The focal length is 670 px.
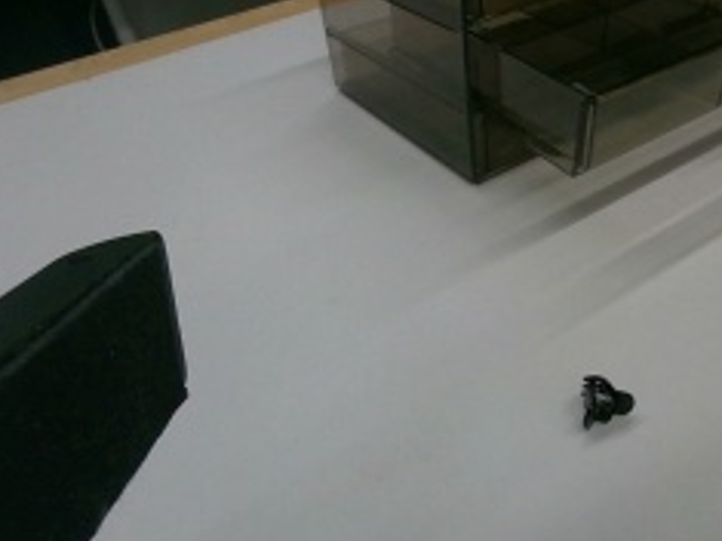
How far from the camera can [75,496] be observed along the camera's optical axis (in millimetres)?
73

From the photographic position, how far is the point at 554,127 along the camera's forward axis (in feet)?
0.78

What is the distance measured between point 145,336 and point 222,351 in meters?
0.17

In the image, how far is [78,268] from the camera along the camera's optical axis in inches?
3.26

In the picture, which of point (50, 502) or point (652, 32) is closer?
point (50, 502)

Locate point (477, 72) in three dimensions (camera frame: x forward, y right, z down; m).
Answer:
(0.266, 0.047, -0.080)

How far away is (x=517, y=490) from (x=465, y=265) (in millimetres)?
102

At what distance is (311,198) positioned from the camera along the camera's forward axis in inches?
12.54

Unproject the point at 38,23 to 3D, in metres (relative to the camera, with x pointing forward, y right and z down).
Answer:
(1.784, -0.784, -0.609)

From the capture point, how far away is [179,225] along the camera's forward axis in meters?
0.32

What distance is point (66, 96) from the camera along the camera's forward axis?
0.46 metres

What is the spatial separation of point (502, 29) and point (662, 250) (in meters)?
0.11

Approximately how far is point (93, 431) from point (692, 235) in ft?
0.80

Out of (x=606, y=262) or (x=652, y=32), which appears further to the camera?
(x=652, y=32)

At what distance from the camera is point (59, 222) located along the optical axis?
33.8 centimetres

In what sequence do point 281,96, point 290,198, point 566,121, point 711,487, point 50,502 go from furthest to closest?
point 281,96 > point 290,198 > point 566,121 > point 711,487 > point 50,502

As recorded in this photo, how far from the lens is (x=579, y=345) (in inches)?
8.64

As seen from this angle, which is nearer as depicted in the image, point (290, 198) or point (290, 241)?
point (290, 241)

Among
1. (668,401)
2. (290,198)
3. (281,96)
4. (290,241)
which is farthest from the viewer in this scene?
(281,96)

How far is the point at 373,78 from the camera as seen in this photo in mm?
346

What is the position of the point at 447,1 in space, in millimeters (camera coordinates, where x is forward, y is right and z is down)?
(258, 34, -104)

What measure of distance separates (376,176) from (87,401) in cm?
25.9

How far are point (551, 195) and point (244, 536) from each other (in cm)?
18.8
